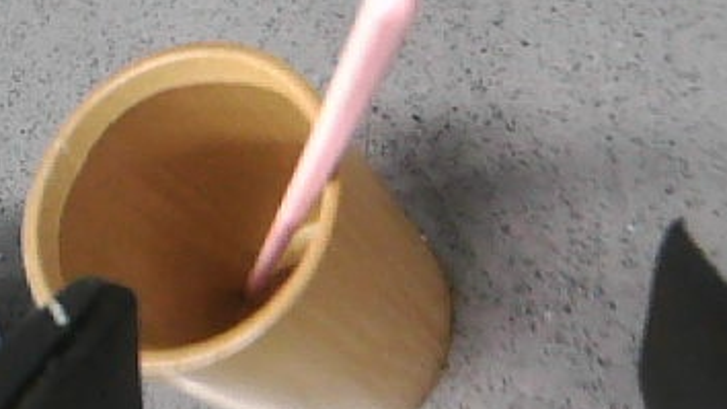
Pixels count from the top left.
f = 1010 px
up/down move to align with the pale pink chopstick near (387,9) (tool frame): 2.3cm up
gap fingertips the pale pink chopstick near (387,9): 5.9cm
